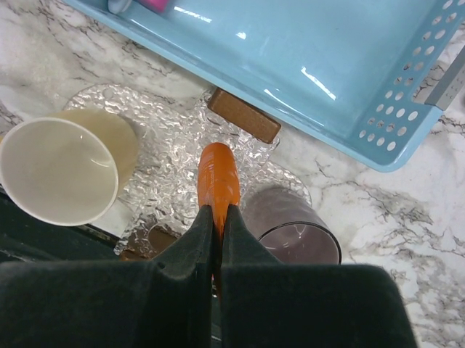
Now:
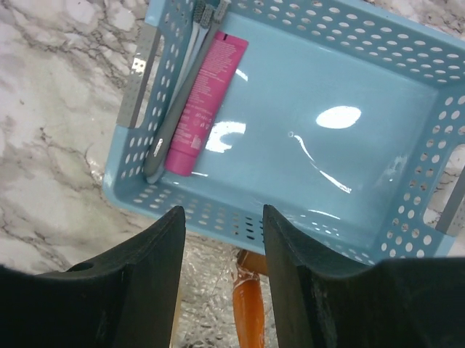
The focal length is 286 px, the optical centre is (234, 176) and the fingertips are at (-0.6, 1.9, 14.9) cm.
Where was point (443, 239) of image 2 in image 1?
[431, 111]
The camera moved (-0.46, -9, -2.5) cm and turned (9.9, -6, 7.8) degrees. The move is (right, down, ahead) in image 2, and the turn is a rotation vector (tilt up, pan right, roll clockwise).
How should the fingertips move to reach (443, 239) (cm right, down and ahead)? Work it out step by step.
Match in image 1: (431, 111)
Lens distortion: small
Corrected for the turn = (431, 111) rotated by (-9.9, 6, -7.8) degrees = (463, 129)
Shift in y = 129 - 239 = -110 px
Pixels from centre = 129 - 176 = -47 px
Depth = (focal length * move down - pixels from centre * move ahead) / shift = (286 * (-9) - (-47) * (-2.5)) / (-110) = (-2574 - 117.5) / (-110) = -2691.5 / (-110) = 24.5 cm
Right of the camera ~ 18.2 cm
Down from the camera ~ 5.5 cm
Offset = (right, down, depth) - fingertips = (18.2, 5.5, 24.5) - (-0.6, 1.9, 14.9) = (18.8, 3.6, 9.6) cm
Between the fingers? no
